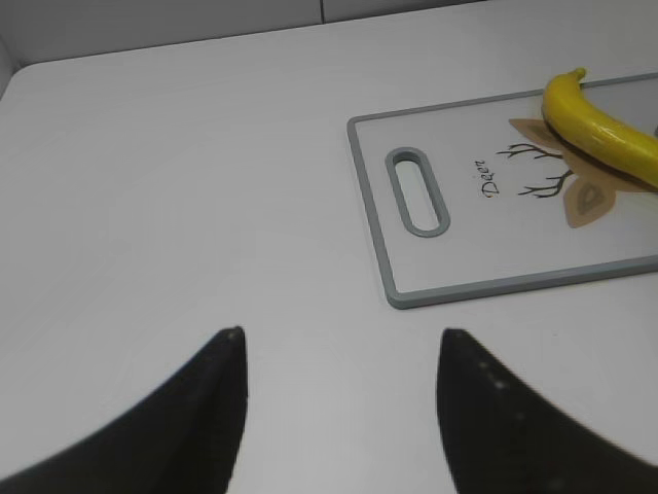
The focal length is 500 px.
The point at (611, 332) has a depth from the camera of 36.0cm.
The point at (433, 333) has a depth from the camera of 36.9cm.
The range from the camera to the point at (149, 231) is 45.2cm.
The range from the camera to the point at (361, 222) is 43.9cm.
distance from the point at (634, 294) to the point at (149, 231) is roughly 39.7cm
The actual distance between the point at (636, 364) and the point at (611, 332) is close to 2.6cm.
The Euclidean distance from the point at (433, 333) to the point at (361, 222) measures 11.9cm.
